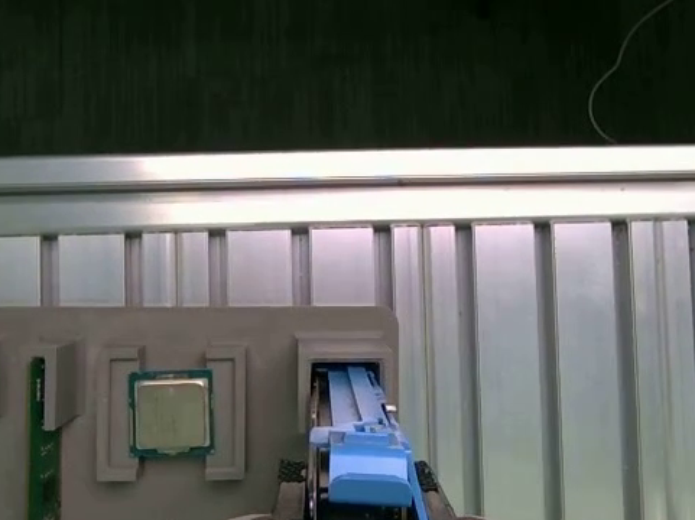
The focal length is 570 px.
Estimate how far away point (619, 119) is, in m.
1.146
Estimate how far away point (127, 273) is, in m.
0.271
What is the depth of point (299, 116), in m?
1.104
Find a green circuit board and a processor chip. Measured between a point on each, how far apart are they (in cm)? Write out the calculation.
Green circuit board: at (44, 500), depth ~ 24.3 cm
Processor chip: at (169, 402), depth ~ 24.9 cm
Gap across the image ~ 6.7 cm
Depth gap = 24.9 - 24.3 = 0.6 cm
Straight-line distance = sqrt(gap across the image**2 + depth gap**2) = sqrt(6.7**2 + 0.6**2) = 6.7 cm
